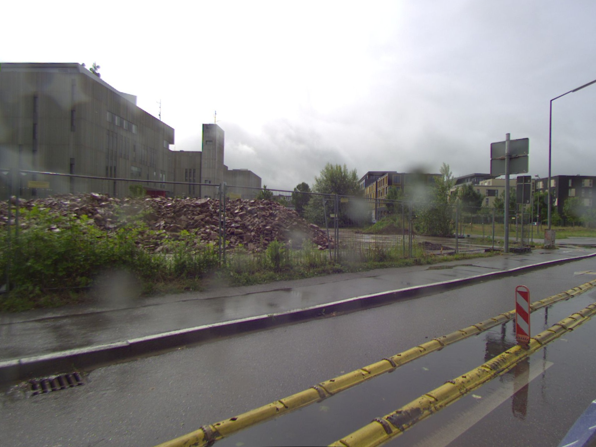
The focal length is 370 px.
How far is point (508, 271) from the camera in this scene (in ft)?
36.1

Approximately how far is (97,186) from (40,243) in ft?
224

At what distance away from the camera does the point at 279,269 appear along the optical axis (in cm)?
875

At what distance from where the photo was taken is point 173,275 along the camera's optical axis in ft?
23.9

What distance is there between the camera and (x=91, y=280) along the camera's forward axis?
6415 mm

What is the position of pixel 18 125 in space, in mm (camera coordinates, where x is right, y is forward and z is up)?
(-46415, 62443, 15648)

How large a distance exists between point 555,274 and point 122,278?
11.7 meters

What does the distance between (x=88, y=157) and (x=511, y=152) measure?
66.1 meters

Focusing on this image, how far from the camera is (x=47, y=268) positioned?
602 centimetres

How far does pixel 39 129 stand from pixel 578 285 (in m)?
74.6

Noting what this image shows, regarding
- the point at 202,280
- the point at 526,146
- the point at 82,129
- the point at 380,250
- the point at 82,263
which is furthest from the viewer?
the point at 82,129

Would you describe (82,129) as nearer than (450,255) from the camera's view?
No

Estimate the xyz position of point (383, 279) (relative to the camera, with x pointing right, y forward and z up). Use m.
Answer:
(2.04, 8.73, -1.28)

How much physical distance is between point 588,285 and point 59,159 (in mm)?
71479

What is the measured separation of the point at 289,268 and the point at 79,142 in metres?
65.4

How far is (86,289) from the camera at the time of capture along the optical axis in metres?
6.59

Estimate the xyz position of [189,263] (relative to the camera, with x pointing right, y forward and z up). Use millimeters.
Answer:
(-2179, 7514, -778)

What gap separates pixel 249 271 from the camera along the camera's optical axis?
8.23 m

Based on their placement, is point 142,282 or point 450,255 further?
point 450,255

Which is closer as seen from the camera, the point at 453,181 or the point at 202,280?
the point at 202,280

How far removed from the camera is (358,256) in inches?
423

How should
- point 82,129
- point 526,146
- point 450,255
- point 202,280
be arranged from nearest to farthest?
point 202,280 < point 450,255 < point 526,146 < point 82,129

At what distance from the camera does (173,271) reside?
733cm
